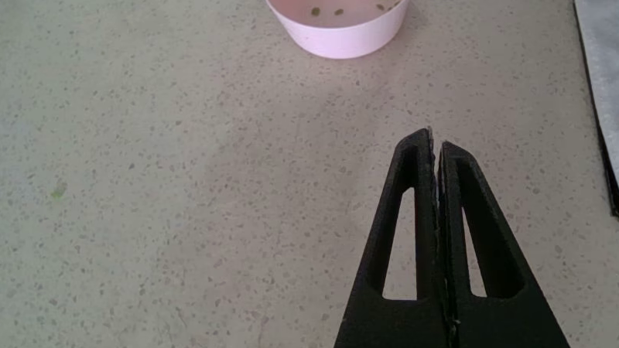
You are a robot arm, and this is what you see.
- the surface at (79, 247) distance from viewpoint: 36.8 centimetres
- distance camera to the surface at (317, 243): 33.8 centimetres
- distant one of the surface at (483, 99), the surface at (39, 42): the surface at (39, 42)
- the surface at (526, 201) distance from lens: 32.7 centimetres
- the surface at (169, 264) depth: 34.9 centimetres
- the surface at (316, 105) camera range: 39.7 centimetres
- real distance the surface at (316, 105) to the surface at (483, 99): 13.1 centimetres
